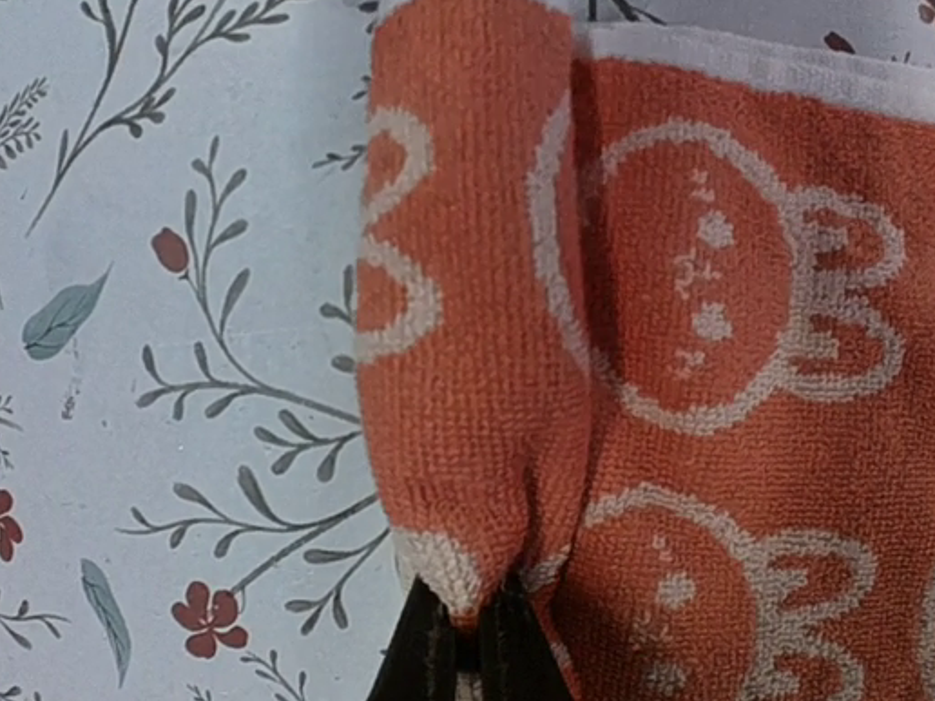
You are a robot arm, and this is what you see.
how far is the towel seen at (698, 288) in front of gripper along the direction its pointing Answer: Roughly 2.1 cm
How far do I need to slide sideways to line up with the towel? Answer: Right 3.6 cm
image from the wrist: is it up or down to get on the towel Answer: Up
